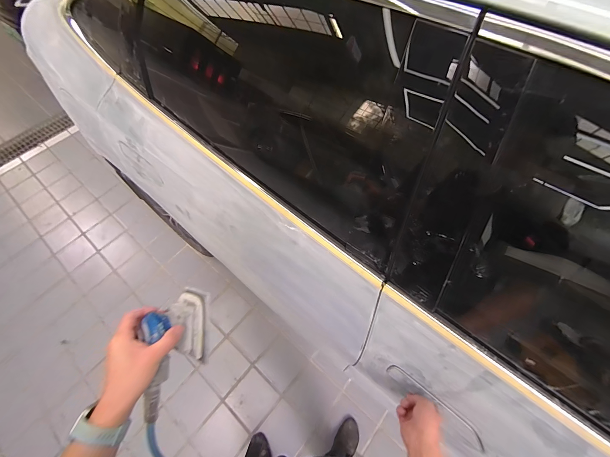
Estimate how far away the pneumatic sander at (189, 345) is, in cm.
44.2
